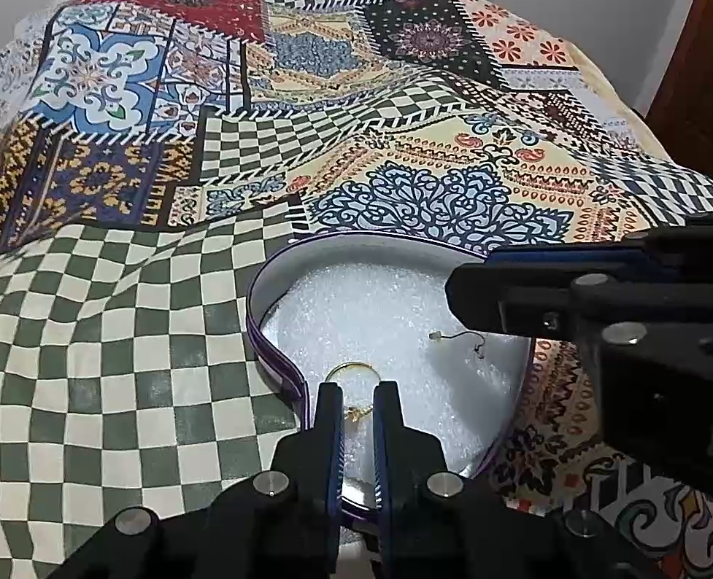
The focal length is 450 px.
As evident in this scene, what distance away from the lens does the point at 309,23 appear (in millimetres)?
530

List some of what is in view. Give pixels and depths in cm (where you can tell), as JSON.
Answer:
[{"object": "heart-shaped box", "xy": [268, 358], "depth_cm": 14.2}, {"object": "patchwork bedspread", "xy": [84, 340], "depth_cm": 15.7}, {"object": "thin gold hoop", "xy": [354, 370]}, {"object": "fine wire", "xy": [441, 335]}]

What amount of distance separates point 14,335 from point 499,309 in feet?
0.609

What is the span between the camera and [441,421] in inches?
5.17

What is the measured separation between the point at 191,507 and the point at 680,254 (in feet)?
0.554

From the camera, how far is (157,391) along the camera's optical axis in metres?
0.153

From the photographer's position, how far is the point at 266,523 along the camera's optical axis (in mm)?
70

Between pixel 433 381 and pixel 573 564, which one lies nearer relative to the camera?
pixel 573 564

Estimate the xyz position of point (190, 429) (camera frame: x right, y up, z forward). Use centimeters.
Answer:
(-6.0, -5.1, 14.8)

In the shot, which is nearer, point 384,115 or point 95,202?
point 95,202

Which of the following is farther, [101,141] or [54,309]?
[101,141]

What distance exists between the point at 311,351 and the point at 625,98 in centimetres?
226.3

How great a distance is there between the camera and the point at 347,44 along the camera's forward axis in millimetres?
517

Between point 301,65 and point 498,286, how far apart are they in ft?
1.419

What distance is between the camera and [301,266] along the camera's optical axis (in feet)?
0.526

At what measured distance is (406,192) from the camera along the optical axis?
0.226 metres

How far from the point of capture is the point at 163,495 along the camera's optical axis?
13.3 cm

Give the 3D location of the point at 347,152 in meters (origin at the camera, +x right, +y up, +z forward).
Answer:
(-0.006, 0.079, 0.253)
